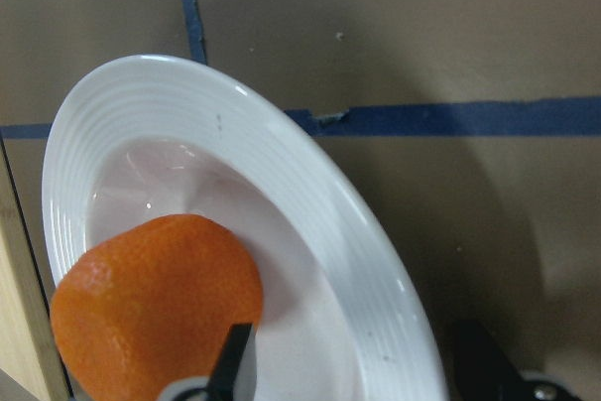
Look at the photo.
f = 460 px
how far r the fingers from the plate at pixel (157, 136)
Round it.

4in

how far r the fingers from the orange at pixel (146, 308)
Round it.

3in

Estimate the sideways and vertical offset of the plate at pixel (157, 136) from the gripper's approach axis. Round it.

3in to the left, 3in up

